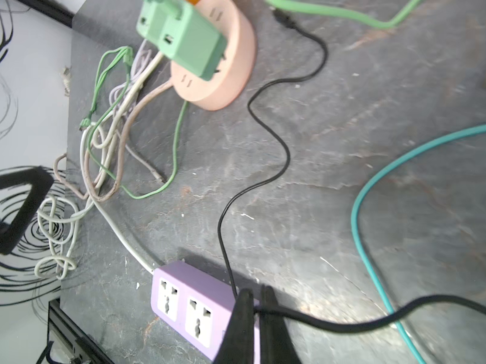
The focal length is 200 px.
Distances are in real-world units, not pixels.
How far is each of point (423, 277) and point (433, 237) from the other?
2.4 centimetres

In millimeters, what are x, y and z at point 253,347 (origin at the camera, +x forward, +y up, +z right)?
(65, -49, 4)

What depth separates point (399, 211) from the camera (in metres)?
0.130

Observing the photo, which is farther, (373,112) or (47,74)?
(47,74)

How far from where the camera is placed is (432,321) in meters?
0.119

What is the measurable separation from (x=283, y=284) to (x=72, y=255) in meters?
0.540

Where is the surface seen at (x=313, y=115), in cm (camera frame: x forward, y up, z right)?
(16.7, 5.3, 6.0)

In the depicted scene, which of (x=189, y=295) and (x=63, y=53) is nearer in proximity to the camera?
(x=189, y=295)

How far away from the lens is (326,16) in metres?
0.164

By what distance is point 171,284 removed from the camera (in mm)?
224

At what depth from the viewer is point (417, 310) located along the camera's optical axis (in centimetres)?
12.3

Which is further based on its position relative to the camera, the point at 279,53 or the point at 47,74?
the point at 47,74

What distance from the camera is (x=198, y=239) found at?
24.6cm

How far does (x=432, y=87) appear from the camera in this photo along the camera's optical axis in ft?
0.400

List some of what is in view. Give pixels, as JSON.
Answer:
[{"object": "thin black cable", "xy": [270, 130]}]

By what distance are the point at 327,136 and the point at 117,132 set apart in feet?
1.110

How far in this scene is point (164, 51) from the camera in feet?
0.555

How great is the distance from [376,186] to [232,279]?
0.157 meters
